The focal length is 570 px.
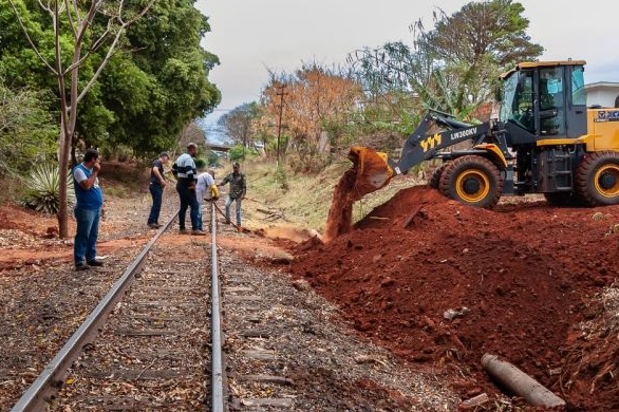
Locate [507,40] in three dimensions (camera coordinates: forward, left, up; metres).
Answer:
(31.53, -10.62, 8.86)

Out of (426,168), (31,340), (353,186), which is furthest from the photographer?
(426,168)

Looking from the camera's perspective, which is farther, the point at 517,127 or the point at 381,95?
the point at 381,95

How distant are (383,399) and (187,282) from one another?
413 cm

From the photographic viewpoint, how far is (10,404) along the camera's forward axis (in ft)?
12.7

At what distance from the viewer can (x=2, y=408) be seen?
3822mm

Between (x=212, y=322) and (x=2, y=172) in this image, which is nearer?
(x=212, y=322)

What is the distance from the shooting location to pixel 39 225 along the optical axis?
14689mm

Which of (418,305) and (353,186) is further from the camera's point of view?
(353,186)

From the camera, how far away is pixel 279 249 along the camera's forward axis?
1232 centimetres

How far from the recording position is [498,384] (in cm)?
539

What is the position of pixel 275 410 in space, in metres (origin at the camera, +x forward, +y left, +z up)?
(4.03, 0.25, -1.48)

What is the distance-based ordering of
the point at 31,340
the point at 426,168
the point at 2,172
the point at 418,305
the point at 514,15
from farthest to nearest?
the point at 514,15 > the point at 426,168 > the point at 2,172 > the point at 418,305 > the point at 31,340

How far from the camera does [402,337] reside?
6405mm

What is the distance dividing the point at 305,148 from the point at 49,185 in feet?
63.8

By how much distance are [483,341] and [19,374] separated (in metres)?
4.46

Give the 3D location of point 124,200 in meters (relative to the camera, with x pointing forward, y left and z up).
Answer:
(25.37, 8.40, 0.26)

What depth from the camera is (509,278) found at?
6716 millimetres

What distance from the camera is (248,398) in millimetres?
4178

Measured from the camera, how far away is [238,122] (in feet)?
259

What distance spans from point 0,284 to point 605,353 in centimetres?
761

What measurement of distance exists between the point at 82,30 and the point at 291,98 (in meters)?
26.0

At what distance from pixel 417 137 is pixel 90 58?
49.9ft
